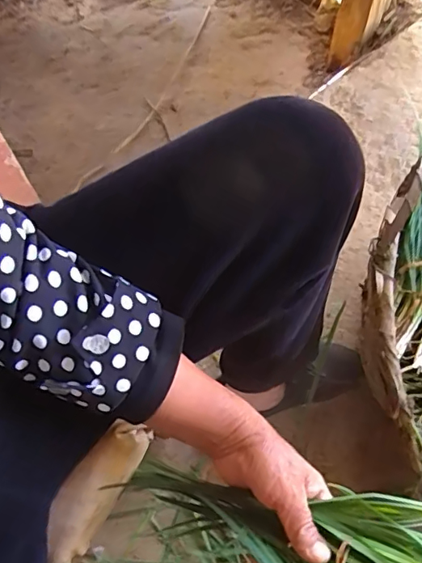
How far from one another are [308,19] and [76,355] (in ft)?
4.29

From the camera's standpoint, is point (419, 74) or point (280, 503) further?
point (419, 74)

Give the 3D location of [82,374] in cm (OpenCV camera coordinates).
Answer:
(-9.1, 6.7, 36.9)

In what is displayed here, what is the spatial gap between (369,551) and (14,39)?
1510mm

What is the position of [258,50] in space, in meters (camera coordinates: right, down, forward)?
(0.125, -0.591, 1.384)

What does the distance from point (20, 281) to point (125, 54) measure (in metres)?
1.25

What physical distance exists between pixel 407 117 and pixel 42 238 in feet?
2.77

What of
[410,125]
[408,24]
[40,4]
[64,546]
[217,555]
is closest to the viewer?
[64,546]

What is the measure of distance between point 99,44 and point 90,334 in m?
1.28

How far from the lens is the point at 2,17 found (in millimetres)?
1494

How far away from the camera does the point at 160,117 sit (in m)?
1.34

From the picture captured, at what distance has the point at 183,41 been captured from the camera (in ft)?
4.77

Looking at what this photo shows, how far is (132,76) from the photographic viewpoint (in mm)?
1412

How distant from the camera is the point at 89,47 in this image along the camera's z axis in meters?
1.43

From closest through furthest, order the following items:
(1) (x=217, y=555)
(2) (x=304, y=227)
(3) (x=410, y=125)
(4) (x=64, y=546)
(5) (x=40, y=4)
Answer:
(2) (x=304, y=227) → (4) (x=64, y=546) → (1) (x=217, y=555) → (3) (x=410, y=125) → (5) (x=40, y=4)

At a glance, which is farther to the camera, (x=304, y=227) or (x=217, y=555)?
(x=217, y=555)

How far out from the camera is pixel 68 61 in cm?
142.6

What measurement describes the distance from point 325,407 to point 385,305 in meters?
0.24

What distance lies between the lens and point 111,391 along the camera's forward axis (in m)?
0.38

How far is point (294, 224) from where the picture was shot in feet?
1.27

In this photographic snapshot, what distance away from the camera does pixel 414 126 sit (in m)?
0.98

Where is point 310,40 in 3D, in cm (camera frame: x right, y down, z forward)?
(25.4, -60.2, 134.6)

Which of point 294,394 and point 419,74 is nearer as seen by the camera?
point 294,394
